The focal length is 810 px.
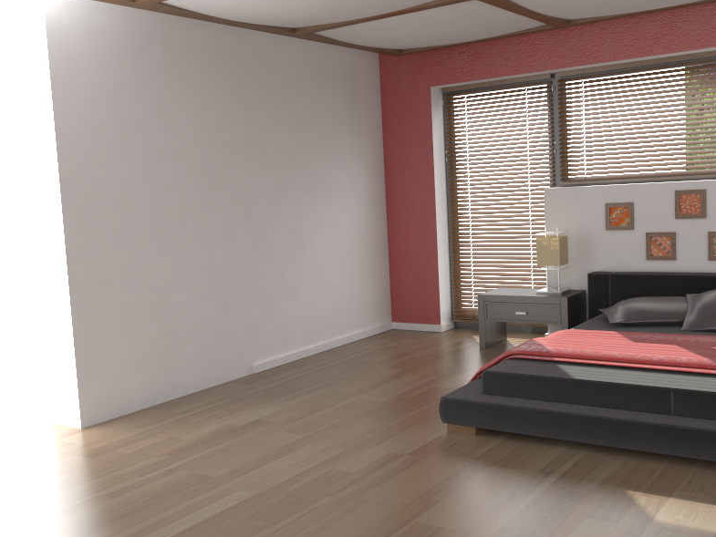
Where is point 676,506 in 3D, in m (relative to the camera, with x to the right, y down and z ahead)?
(1.22, 0.91, 3.17)

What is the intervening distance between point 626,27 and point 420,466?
3.84 m

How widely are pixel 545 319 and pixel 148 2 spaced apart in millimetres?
3496

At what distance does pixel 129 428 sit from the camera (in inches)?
179

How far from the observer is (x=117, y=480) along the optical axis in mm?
3693

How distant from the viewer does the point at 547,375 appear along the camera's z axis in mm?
4059

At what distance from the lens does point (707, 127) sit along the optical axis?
5897 millimetres

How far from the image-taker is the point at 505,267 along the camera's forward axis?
687 cm

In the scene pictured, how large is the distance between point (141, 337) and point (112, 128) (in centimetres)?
128

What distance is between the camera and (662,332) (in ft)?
16.4

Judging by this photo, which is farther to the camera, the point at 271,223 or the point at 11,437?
the point at 271,223

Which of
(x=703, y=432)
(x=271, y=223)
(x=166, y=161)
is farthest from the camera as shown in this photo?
(x=271, y=223)

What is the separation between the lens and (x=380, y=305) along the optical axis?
721cm

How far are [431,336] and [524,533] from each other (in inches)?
154

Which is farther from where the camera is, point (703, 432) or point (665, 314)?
point (665, 314)

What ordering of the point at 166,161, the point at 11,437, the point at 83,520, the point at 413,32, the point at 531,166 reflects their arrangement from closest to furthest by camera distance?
the point at 83,520 < the point at 11,437 < the point at 166,161 < the point at 413,32 < the point at 531,166

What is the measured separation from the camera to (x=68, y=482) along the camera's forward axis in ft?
12.1

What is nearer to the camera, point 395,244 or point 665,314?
point 665,314

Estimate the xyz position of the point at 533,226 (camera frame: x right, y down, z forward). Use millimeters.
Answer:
(1444, -347, 6769)

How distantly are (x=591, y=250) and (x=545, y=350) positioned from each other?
1990 mm

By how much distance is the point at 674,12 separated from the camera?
5.77m

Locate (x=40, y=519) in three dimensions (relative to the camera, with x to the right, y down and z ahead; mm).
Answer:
(-1312, 1037, 3278)

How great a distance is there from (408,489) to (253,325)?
2591mm
